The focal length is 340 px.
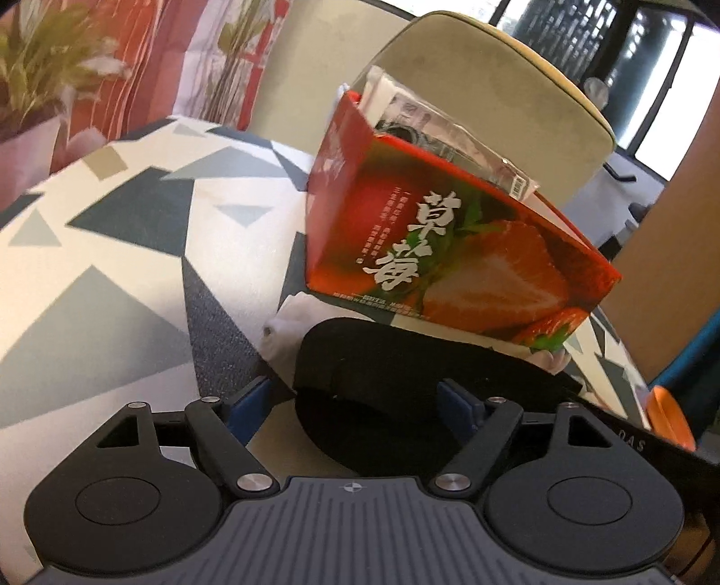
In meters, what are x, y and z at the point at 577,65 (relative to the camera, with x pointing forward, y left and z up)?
(1.361, -1.406, 1.503)

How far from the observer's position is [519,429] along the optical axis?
0.08m

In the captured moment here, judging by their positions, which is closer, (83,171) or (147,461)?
(147,461)

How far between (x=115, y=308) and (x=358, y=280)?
0.565ft

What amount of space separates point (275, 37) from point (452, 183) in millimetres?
779

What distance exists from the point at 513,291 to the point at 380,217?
0.14 m

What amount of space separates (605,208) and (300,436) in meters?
1.63

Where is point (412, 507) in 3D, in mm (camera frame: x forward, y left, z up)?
(52, -11, -37)

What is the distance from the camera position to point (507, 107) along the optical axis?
0.40 meters

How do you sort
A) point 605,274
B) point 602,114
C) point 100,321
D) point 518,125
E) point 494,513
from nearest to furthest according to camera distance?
point 494,513 < point 100,321 < point 605,274 < point 518,125 < point 602,114

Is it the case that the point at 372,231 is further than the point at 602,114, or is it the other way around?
the point at 602,114

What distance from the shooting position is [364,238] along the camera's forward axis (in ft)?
0.75

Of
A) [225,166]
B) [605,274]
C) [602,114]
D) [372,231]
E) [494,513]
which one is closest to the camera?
[494,513]

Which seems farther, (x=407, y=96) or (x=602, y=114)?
(x=602, y=114)

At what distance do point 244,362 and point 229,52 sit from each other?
0.63 meters

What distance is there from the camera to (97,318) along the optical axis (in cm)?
15.7

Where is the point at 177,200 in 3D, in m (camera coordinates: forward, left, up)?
(0.272, 0.164, 0.096)

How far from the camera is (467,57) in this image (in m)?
0.35

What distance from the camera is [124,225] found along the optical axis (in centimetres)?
22.0

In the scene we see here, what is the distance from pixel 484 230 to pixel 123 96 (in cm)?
45.1

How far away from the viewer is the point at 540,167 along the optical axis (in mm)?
471

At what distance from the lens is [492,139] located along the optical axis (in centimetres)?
44.5

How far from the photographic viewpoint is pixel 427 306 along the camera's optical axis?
0.28 m
